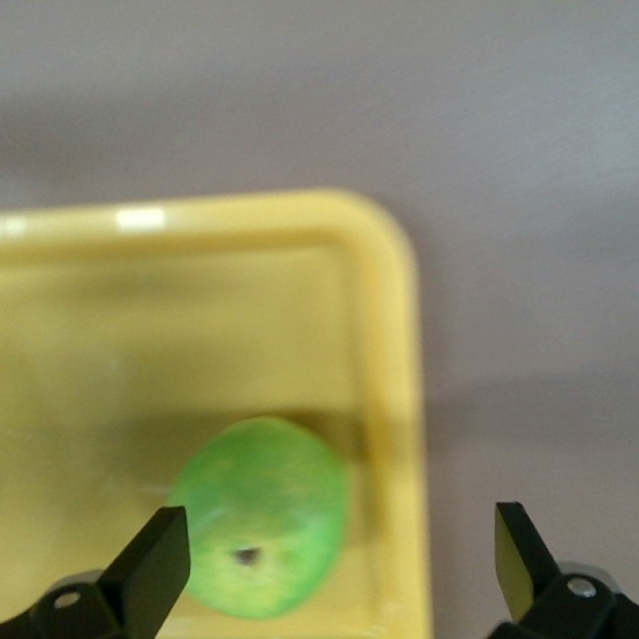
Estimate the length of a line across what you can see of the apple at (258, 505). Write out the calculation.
True size ≈ 8.0 cm
Endpoints: (258, 418), (258, 618)
Apparent size = 618 - 418 = 200 px
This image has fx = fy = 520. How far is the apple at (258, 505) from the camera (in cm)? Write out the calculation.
Depth = focal length · true size / apparent size = 520 · 8.0 / 200 = 20.8 cm
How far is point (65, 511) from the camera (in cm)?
27.4
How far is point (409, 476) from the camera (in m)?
0.23
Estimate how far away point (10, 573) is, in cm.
28.3
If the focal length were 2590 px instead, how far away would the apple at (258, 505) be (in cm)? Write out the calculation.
Depth = focal length · true size / apparent size = 2590 · 8.0 / 200 = 103.6 cm
